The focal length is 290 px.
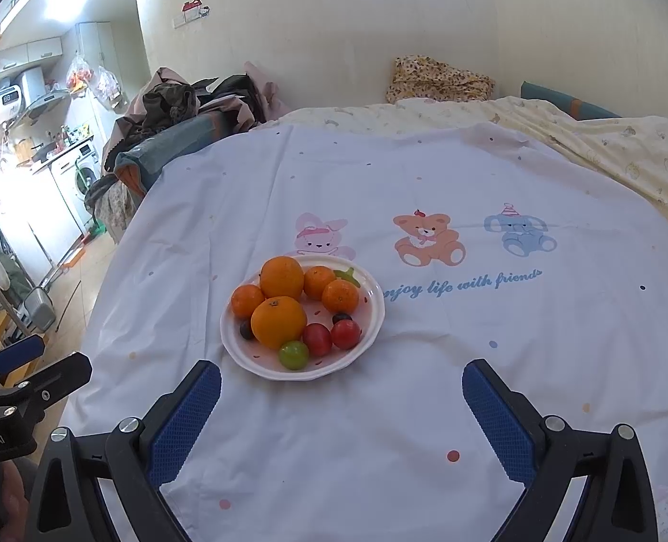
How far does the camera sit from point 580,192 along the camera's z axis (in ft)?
1.544

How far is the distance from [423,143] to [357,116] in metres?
0.349

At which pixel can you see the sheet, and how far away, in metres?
(495, 342), 0.277 metres

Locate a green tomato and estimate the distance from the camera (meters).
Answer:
(293,354), 0.292 meters

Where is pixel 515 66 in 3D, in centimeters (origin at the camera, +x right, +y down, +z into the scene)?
(99.5, -115.8, 110.2)

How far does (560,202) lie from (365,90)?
1.324 m

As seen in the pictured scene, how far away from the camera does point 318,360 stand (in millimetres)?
308

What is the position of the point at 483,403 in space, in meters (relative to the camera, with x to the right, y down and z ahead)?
(0.053, 0.046, 0.086)

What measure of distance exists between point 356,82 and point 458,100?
0.578 m

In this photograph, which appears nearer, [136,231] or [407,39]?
[136,231]

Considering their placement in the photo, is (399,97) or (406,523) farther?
(399,97)

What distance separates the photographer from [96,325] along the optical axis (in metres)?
0.351

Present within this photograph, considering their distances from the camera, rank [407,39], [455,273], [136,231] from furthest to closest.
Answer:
[407,39], [136,231], [455,273]

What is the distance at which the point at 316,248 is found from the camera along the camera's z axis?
0.456 m

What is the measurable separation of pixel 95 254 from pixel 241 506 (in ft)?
7.606

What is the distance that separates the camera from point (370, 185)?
0.569 metres

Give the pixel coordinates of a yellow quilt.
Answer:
(638, 153)

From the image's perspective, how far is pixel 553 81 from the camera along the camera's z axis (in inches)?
34.67

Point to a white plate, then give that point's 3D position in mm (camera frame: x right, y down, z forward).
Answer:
(376,304), at (50, 39, 339)

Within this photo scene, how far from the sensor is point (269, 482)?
0.671 ft

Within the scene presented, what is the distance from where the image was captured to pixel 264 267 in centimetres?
36.2
